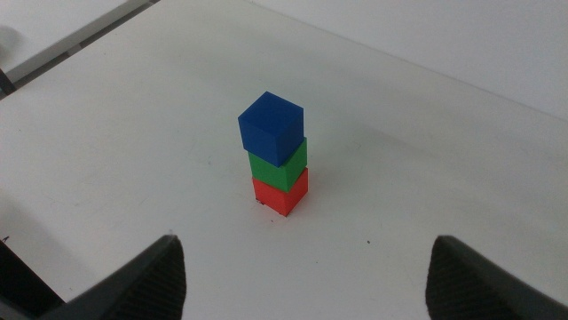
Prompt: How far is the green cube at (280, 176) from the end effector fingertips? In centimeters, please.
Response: 34cm

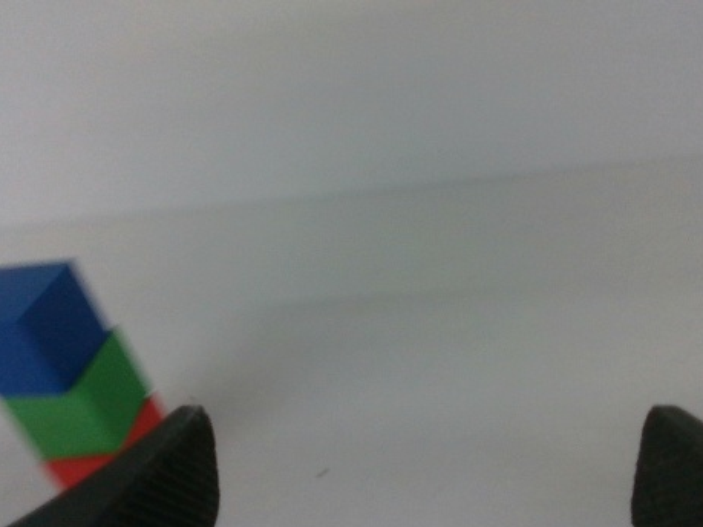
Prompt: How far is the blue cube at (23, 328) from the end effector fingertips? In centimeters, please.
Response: 29cm

